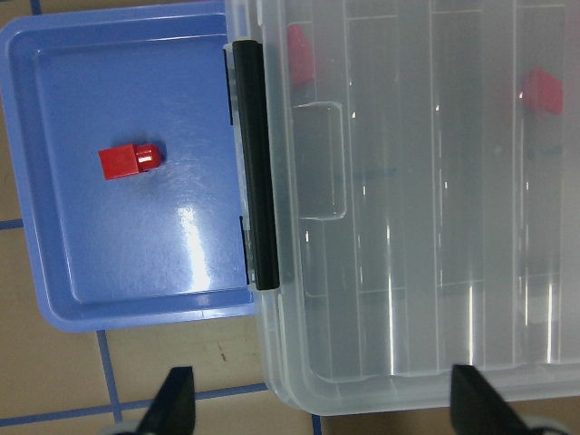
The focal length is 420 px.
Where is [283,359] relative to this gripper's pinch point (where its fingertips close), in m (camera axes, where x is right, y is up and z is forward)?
(-0.020, -0.052, 0.166)

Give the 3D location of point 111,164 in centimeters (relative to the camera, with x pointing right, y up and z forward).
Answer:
(-19.0, 5.5, 43.7)

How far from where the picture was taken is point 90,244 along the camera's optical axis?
1.563 feet

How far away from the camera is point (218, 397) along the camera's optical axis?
509mm

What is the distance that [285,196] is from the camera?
0.31 metres

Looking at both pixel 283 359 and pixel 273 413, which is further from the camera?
pixel 273 413

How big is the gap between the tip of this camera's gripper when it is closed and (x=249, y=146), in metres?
0.18

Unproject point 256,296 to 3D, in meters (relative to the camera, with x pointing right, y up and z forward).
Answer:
(-0.029, -0.061, 0.320)

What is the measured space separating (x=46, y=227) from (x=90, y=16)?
22.7 cm

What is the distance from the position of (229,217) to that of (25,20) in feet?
0.94

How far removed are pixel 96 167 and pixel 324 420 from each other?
1.328ft

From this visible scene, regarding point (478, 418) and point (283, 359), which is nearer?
point (478, 418)

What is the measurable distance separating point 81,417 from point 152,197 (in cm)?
28.5

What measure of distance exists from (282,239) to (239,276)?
193 mm

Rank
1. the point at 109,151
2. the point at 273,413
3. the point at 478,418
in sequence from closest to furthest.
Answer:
the point at 478,418
the point at 109,151
the point at 273,413

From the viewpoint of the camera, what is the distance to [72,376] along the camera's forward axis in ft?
1.64

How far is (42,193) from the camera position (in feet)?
1.49

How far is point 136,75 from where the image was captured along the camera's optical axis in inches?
17.86

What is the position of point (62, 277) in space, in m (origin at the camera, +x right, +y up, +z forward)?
(-0.261, -0.069, 0.474)

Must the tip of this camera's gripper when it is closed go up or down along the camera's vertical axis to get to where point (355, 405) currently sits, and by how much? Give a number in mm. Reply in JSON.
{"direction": "down", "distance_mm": 86}

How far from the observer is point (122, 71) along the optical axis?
0.45 m

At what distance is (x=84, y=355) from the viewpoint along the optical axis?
1.625ft

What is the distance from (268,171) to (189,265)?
226mm

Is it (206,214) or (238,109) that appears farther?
(206,214)

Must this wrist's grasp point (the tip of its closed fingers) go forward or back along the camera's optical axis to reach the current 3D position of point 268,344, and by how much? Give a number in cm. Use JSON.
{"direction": "forward", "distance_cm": 16.3}

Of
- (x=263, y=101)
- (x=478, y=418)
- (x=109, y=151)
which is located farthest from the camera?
(x=109, y=151)

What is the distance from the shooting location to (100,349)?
49.5 cm
